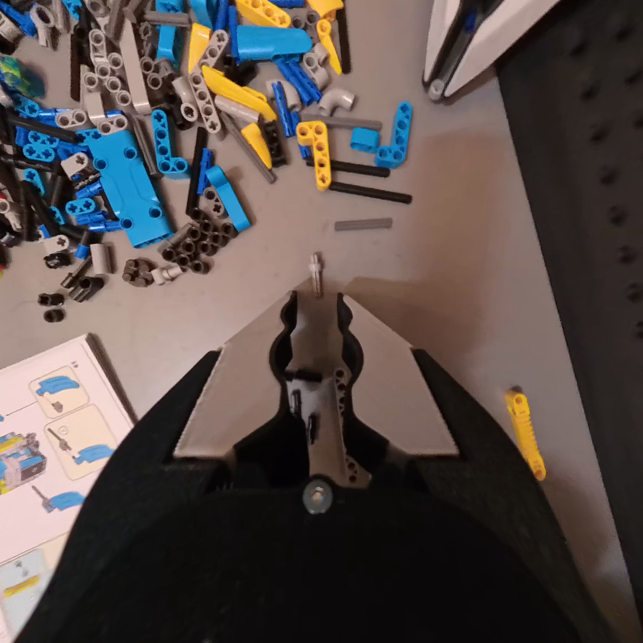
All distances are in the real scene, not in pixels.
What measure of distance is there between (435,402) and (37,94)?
238mm

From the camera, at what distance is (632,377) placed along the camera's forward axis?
0.151 metres

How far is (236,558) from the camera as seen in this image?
0.143ft

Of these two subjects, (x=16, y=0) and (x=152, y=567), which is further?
(x=16, y=0)

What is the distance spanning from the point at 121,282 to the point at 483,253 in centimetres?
21.1

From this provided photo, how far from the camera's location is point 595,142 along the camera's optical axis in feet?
0.456

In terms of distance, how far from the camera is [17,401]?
153 millimetres

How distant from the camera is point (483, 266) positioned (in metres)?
0.162

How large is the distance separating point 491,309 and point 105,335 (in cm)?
22.9

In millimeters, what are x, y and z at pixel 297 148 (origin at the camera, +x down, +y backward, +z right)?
(-97, -152, -13)

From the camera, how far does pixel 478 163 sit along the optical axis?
0.156 meters

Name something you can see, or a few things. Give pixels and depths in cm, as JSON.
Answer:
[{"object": "building-instruction booklet", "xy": [52, 435], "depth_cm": 15.5}, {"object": "small light grey pin", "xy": [315, 273], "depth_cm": 15.4}, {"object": "short dark grey axle", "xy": [363, 224], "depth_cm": 15.3}, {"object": "black perforated board", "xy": [591, 243], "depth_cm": 14.5}]

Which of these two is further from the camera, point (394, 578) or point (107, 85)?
point (107, 85)

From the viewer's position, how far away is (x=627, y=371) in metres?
0.151

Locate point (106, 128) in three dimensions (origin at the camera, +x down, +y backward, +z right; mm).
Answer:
(-102, -143, -114)

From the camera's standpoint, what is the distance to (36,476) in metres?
0.155

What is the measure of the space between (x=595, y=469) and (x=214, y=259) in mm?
273

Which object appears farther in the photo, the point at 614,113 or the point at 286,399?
the point at 614,113
